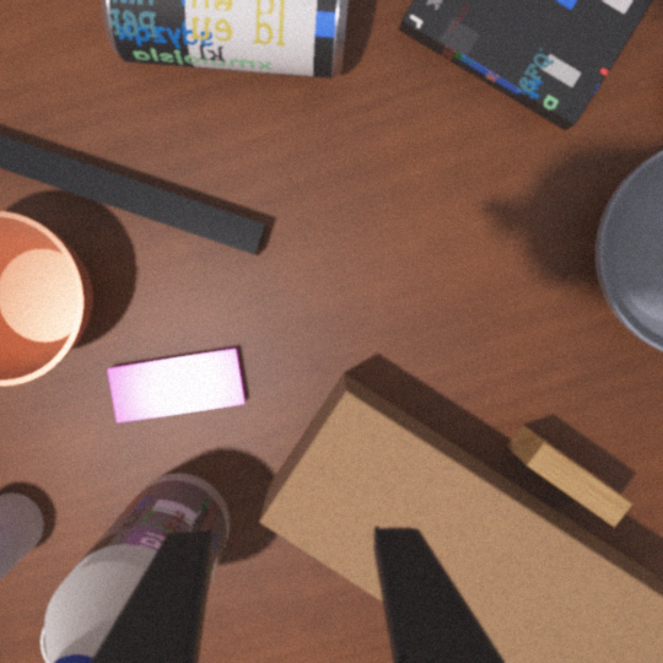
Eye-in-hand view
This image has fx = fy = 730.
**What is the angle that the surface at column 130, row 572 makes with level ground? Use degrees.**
66 degrees

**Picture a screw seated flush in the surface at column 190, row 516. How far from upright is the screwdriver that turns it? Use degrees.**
90 degrees

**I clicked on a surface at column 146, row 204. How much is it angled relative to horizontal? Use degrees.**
0 degrees

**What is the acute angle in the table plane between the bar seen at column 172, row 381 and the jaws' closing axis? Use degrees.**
8 degrees

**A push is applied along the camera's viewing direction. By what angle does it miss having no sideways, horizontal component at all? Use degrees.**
5 degrees

